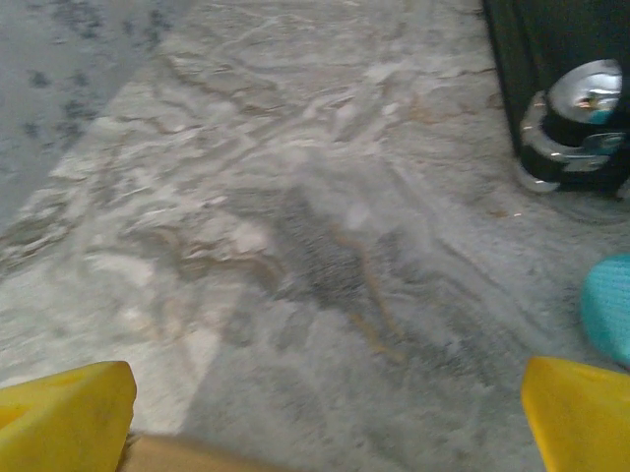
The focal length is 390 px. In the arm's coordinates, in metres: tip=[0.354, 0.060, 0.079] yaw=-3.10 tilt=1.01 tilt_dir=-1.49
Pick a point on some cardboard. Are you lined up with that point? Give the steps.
Cardboard: pixel (148, 452)
Going straight down, the gripper lands at: (337, 416)
Offset right in the image ≈ -0.070 m
Offset up in the image ≈ -0.012 m
Image right, in the arm's axes = (cos(yaw), sin(yaw)) = (cos(-3.10), sin(-3.10)) = (-0.999, -0.042)
Image up, in the arm's axes = (-sin(yaw), cos(yaw)) = (0.042, -0.999)
Move = offset right · image right + offset up · image up = -0.070 · (-0.999, -0.042) + (-0.012) · (0.042, -0.999) = (0.069, 0.015) m
Goal = tip + move = (0.354, 0.060) + (0.069, 0.015) = (0.423, 0.075) m
Length of the move = √(0.069² + 0.015²) = 0.071 m
Lined up (within 0.02 m)? 0.071 ≥ 0.02, so no
